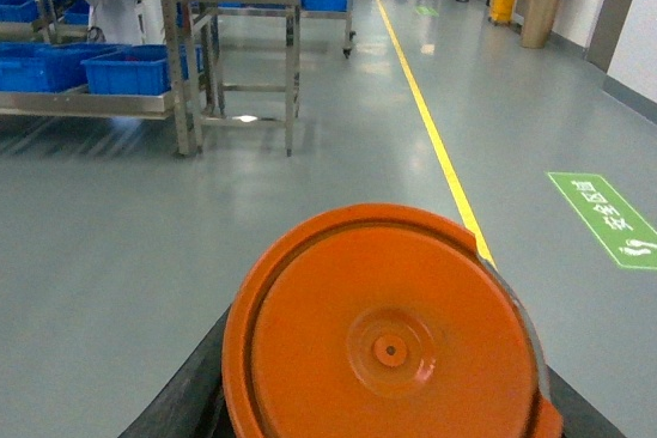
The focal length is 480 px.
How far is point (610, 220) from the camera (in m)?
1.991
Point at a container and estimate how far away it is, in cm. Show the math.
Pixel: (378, 342)
Endpoints: (224, 342), (537, 342)
Span in the image = 537 − 224 = 313 px
Actual span ≈ 4.5 cm
Depth = focal length × actual span / span in the image = 480 × 4.5 / 313 = 6.9 cm
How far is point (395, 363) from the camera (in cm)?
6.7
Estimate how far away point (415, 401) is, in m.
0.066
